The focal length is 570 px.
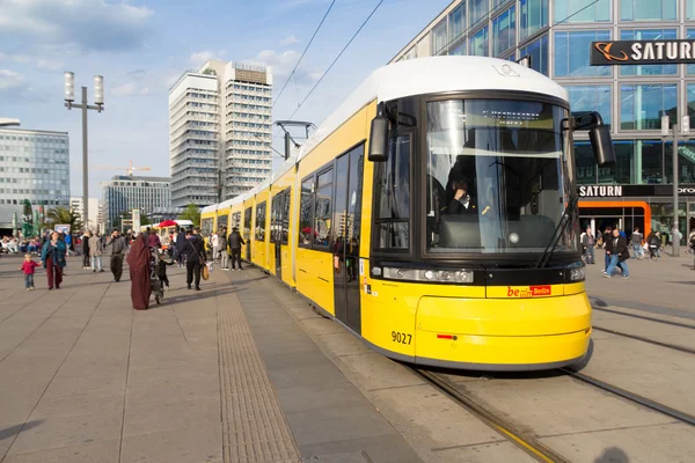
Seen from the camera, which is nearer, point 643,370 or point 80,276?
point 643,370

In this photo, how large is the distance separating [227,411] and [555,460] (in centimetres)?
274

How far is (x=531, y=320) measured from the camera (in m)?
5.25

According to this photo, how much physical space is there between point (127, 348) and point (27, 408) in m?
2.57

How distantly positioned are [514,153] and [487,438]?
274 centimetres

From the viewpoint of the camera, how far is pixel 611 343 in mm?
7828

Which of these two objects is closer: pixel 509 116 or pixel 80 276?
pixel 509 116

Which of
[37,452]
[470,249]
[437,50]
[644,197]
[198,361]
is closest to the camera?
[37,452]

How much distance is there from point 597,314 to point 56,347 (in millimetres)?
9017

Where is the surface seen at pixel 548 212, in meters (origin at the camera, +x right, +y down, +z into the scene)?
(1.99, -0.19, 5.70)

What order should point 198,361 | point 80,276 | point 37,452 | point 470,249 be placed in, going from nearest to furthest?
1. point 37,452
2. point 470,249
3. point 198,361
4. point 80,276

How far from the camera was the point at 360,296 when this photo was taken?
21.6ft

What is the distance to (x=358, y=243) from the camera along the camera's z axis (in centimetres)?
668

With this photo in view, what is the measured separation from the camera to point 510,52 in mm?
40250

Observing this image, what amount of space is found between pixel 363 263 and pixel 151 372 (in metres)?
2.73

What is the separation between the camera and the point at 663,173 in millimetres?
39594

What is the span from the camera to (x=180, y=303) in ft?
41.3

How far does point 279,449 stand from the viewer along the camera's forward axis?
4.22 meters

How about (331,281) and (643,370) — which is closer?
(643,370)

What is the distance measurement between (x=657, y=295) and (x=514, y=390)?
960 centimetres

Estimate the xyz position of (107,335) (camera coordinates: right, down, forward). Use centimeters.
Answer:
(-373, 161, 891)

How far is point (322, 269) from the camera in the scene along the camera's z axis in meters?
8.60

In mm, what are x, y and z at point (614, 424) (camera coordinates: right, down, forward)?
(2147, 1551, 4617)
